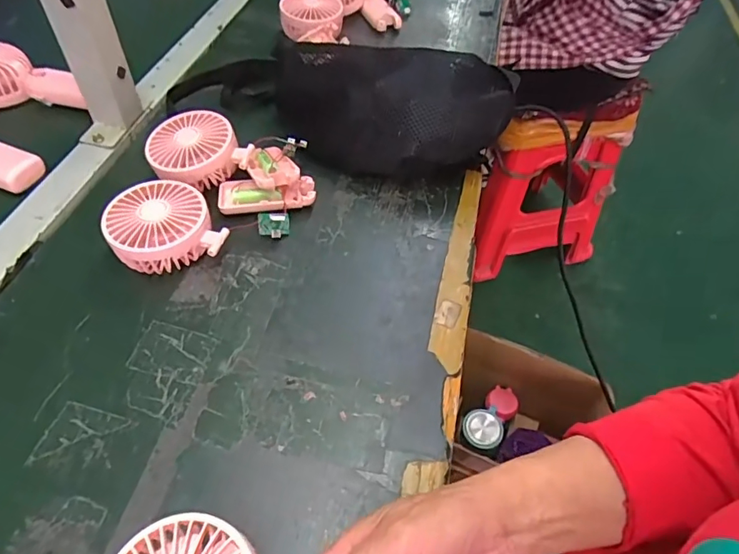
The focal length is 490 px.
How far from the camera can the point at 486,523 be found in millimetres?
264

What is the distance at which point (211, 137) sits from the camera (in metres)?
0.49

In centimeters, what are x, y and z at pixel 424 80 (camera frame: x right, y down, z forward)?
(5.5, -19.5, 49.3)

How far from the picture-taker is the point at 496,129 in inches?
20.32

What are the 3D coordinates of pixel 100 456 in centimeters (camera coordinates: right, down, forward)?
(-18.8, 12.6, 34.5)

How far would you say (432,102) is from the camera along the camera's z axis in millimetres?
488

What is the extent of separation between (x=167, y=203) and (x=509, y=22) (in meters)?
0.81

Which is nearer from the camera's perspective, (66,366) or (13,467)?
(13,467)

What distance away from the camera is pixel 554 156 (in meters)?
1.16

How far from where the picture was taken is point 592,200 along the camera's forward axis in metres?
1.25

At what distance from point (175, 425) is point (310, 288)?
0.16 m

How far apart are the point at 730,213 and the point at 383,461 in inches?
63.30

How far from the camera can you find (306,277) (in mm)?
450

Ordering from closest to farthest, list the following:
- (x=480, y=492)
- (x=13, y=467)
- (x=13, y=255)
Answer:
(x=480, y=492)
(x=13, y=467)
(x=13, y=255)

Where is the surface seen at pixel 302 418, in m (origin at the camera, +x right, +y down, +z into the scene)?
(-0.050, 0.105, 0.369)

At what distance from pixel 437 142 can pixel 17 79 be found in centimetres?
47.8

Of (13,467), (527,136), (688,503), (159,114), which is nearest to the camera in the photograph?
(688,503)

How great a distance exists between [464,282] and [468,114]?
174mm

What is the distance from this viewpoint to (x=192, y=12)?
94.6 cm

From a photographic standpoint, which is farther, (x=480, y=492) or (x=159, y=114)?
(x=159, y=114)

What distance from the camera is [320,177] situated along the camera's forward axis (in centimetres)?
53.2

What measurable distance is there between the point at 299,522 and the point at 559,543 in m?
0.16
